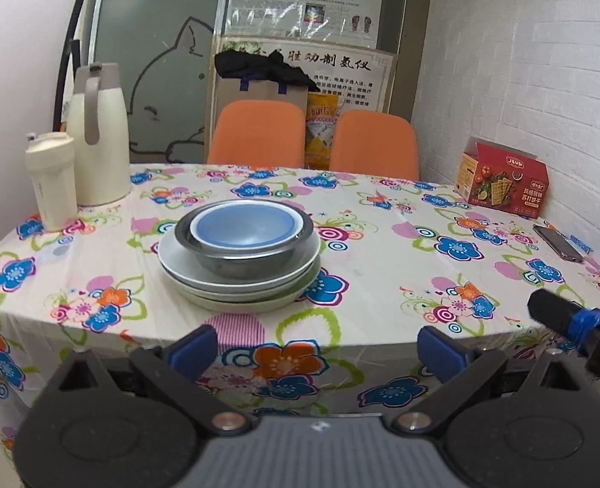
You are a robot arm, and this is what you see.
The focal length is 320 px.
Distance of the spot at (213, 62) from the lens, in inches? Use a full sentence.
Relative to the camera, the spot at (213, 62) sits at a depth of 54.1 in.
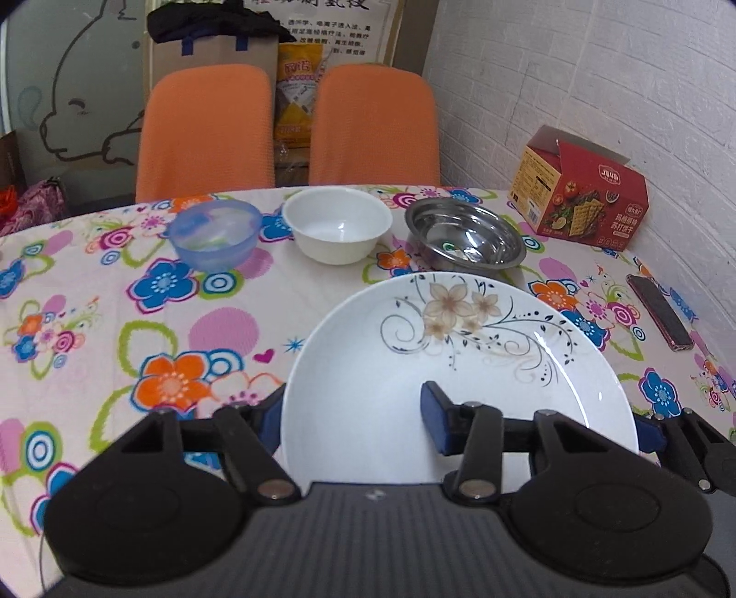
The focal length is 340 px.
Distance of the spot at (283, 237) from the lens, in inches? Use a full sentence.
Relative to the camera, the spot at (283, 237) sits at a depth of 14.7 in.
